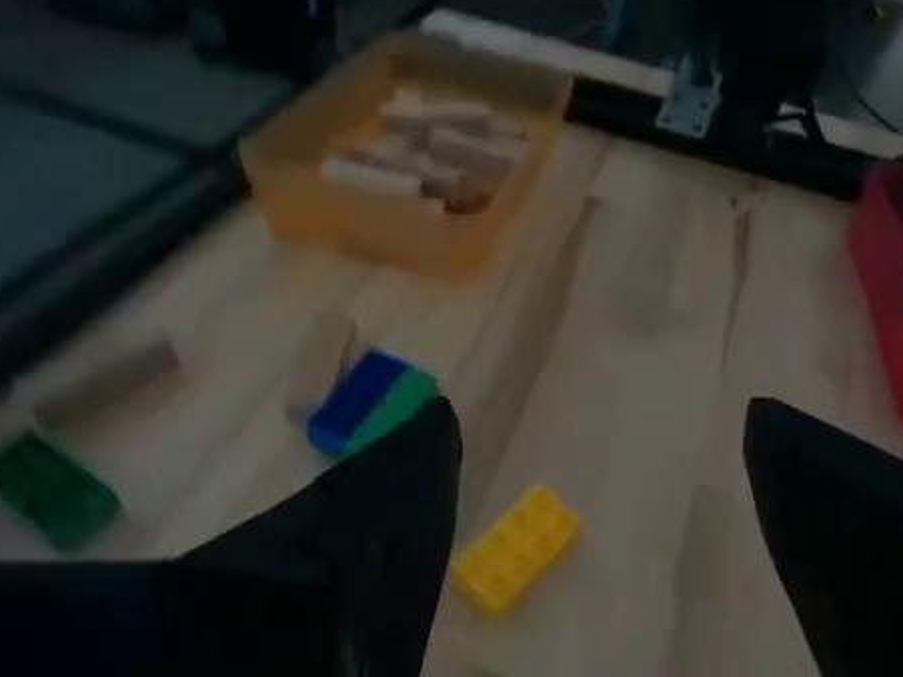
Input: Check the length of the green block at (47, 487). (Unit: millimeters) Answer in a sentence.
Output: Physically, the green block at (47, 487) is about 65 millimeters in length.
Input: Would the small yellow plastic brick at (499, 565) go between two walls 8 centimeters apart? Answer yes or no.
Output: yes
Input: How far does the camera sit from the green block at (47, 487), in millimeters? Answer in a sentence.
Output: The estimated depth of the green block at (47, 487) from the camera is 305 millimeters.
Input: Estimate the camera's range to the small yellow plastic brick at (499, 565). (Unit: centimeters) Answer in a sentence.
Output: The estimated depth of the small yellow plastic brick at (499, 565) from the camera is 31.1 centimeters.
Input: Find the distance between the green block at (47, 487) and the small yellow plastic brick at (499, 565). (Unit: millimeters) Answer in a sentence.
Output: The small yellow plastic brick at (499, 565) lies at a distance from the green block at (47, 487) of about 218 millimeters.
